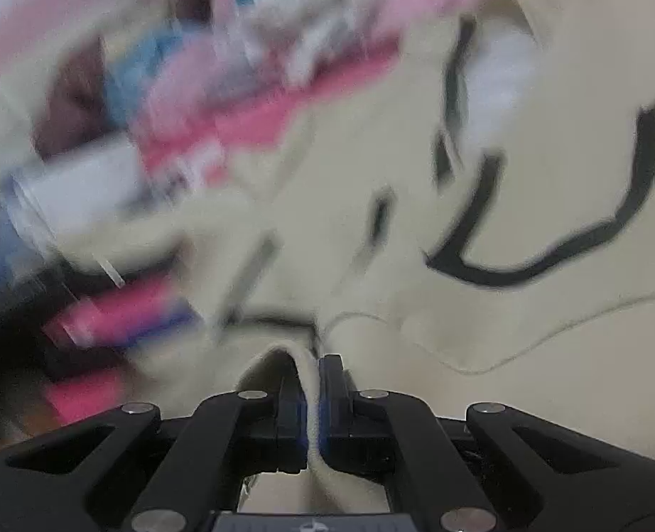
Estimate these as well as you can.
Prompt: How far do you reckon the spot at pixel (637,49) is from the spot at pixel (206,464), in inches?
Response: About 15.0 in apart.

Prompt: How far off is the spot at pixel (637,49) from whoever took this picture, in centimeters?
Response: It's 30.9 cm away.

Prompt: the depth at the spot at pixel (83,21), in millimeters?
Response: The camera is 1411 mm from the spot at pixel (83,21).

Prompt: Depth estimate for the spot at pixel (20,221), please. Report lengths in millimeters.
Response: The spot at pixel (20,221) sits about 717 mm away.

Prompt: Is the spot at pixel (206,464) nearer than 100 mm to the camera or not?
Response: yes

